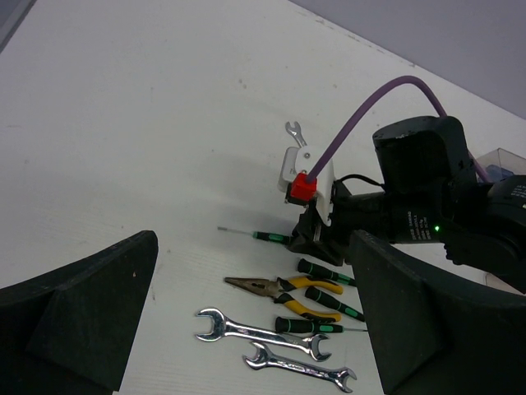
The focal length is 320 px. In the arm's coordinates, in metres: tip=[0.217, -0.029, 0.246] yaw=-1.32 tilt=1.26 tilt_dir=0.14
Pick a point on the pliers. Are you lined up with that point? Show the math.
Pliers: at (276, 290)
Where the gripper would land if it went straight down: (186, 287)
Error right in the picture ≈ 0.112 m
Error up in the picture ≈ -0.001 m
Picture right, in the arm's axes = (cos(yaw), sin(yaw)) = (cos(-1.32), sin(-1.32)) = (0.248, -0.969)
Picture up, in the arm's axes = (-sin(yaw), cos(yaw)) = (0.969, 0.248)
Move = error right * picture right + error up * picture up = 0.112 * (0.248, -0.969) + (-0.001) * (0.969, 0.248) = (0.027, -0.109) m
Goal = tip + move = (0.217, -0.029) + (0.027, -0.109) = (0.244, -0.138) m
Length of the move = sqrt(0.027^2 + (-0.109)^2) = 0.112 m
Lined up (within 0.02 m)? 0.112 >= 0.02, so no
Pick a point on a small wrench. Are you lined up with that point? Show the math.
Small wrench: at (294, 132)
Where the gripper would land if it went straight down: (186, 287)
Error right in the picture ≈ 0.148 m
Error up in the picture ≈ 0.245 m
Picture right, in the arm's axes = (cos(yaw), sin(yaw)) = (cos(-1.32), sin(-1.32)) = (0.248, -0.969)
Picture up, in the arm's axes = (-sin(yaw), cos(yaw)) = (0.969, 0.248)
Move = error right * picture right + error up * picture up = 0.148 * (0.248, -0.969) + 0.245 * (0.969, 0.248) = (0.274, -0.083) m
Goal = tip + move = (0.217, -0.029) + (0.274, -0.083) = (0.491, -0.112) m
Length of the move = sqrt(0.274^2 + (-0.083)^2) = 0.286 m
Lined up (within 0.02 m)? 0.286 >= 0.02, so no
